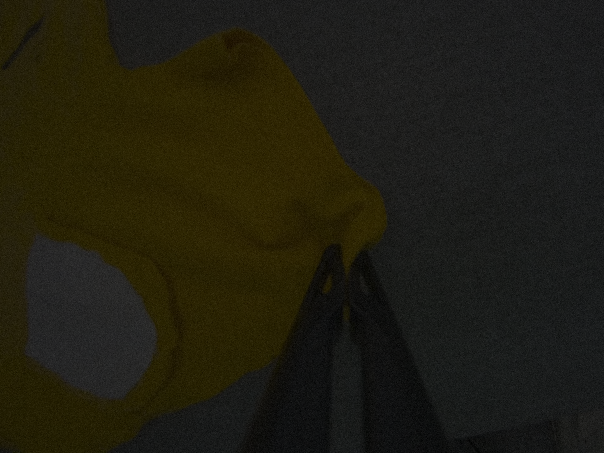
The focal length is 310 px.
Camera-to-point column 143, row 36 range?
12.7 cm
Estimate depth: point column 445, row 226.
10.2 cm
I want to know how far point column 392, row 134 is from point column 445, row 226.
3.7 cm
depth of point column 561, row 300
9.5 cm
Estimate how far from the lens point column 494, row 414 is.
10.5 cm
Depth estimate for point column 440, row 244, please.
10.2 cm
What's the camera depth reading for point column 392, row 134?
10.6 cm
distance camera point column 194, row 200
12.1 cm
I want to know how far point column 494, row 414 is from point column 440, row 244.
6.7 cm
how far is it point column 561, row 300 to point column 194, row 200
13.5 cm
